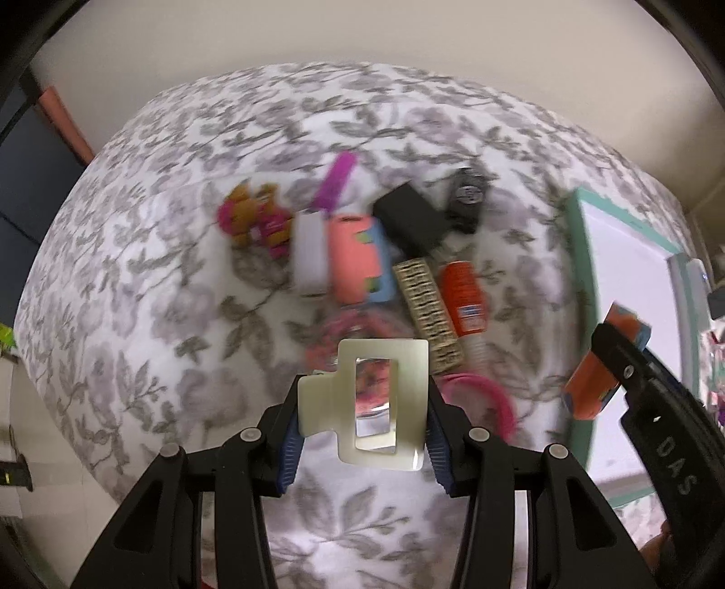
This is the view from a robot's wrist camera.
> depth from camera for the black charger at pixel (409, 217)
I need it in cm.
I'd estimate 18.6 cm.
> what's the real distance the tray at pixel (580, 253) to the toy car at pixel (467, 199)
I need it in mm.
It comes to 118 mm.
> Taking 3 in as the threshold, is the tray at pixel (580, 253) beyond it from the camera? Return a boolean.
True
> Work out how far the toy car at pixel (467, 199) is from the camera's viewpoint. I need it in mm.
About 193 mm.
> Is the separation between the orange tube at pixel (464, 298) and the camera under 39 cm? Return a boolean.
True
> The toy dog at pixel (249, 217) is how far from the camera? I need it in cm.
The camera is 19.2 cm from the toy dog at pixel (249, 217).
